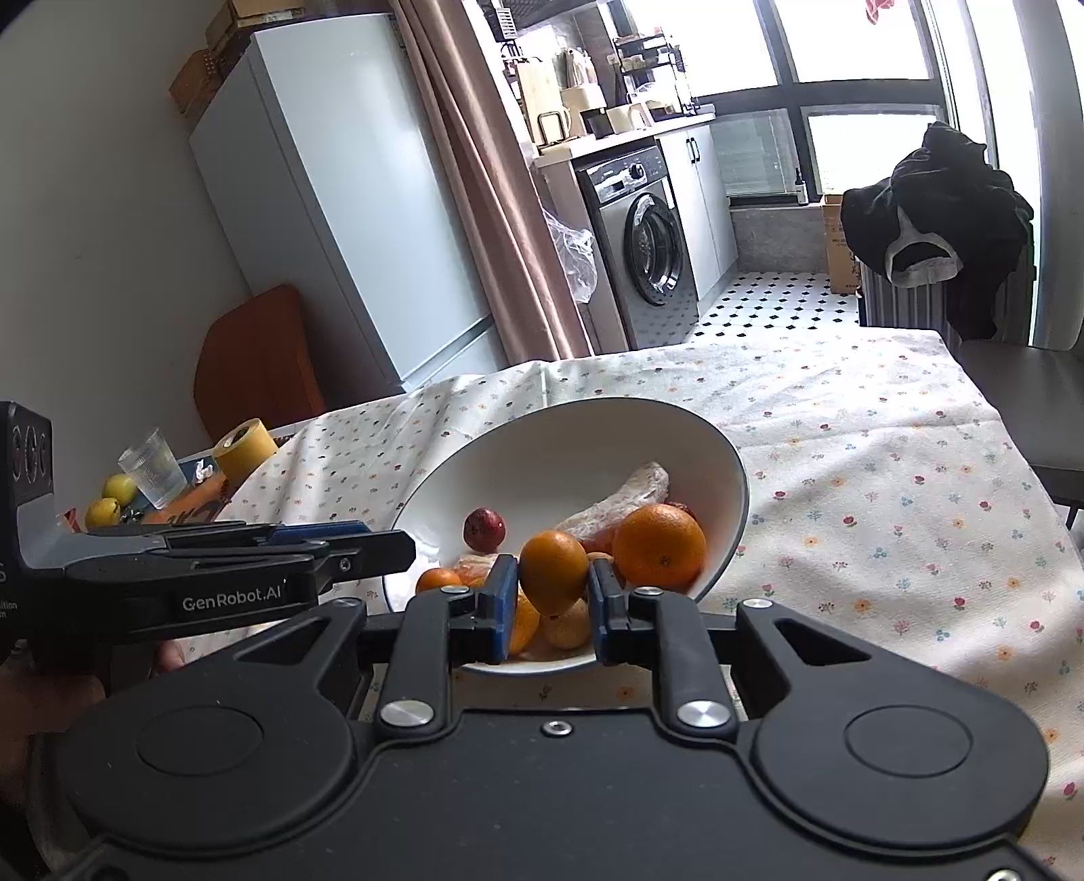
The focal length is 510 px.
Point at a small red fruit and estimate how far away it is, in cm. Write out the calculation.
Position in the image: (483, 527)
Edges: (463, 530), (505, 530)
Size in the image = 505 - 463 = 42 px
Real size ≈ 2.6 cm
Depth = focal length * real size / size in the image = 510 * 2.6 / 42 = 31.6 cm
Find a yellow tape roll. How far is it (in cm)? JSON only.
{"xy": [246, 448], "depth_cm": 52.4}
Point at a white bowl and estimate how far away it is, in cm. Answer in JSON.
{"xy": [559, 460], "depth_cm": 34.3}
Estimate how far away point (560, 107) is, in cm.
147.6
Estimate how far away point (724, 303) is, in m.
2.318
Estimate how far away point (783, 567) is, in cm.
23.7
